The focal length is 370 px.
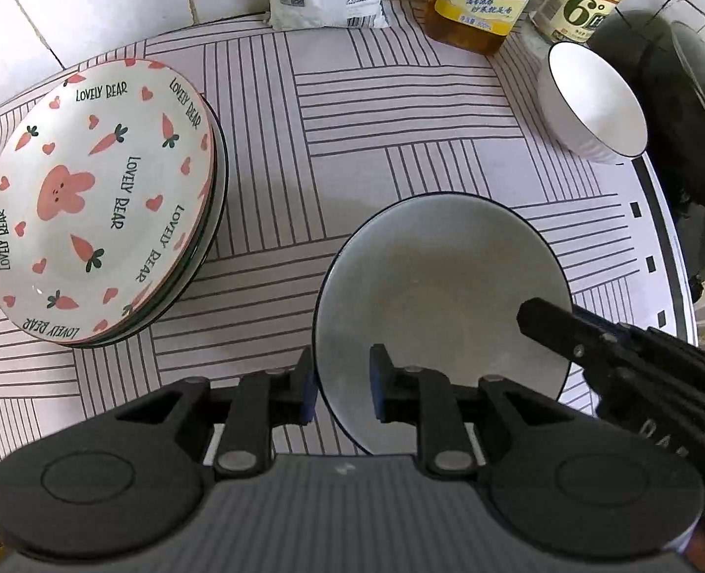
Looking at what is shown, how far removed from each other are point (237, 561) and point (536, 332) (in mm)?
155

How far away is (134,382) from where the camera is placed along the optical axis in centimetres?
22.5

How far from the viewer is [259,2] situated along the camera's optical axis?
27.1 centimetres

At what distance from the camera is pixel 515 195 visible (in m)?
0.280

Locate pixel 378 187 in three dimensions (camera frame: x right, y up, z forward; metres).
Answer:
(0.019, 0.073, 0.265)

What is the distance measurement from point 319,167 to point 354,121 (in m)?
0.050

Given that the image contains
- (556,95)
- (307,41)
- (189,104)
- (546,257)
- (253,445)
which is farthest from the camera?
(307,41)

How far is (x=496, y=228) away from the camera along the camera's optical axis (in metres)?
0.162

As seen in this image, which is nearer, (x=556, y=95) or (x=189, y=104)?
(x=189, y=104)

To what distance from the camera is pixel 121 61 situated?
198 millimetres

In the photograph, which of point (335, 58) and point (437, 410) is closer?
point (437, 410)

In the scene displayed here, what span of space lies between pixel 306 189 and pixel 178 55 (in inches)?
7.37

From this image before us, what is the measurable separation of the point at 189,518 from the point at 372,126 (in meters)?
0.282

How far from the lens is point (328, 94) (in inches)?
10.68

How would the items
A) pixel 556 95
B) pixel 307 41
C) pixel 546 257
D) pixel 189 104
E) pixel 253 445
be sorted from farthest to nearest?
pixel 307 41, pixel 556 95, pixel 189 104, pixel 546 257, pixel 253 445

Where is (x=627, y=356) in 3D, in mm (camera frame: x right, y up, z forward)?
(99, -26, 104)

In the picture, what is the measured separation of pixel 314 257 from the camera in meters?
0.251

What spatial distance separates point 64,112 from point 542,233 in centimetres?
41.0

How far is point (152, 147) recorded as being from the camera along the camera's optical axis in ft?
0.729

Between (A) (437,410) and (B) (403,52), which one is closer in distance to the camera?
(A) (437,410)

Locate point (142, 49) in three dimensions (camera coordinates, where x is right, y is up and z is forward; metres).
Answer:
(-0.198, 0.223, 0.254)

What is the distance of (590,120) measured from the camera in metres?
0.300

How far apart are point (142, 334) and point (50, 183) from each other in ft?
0.477
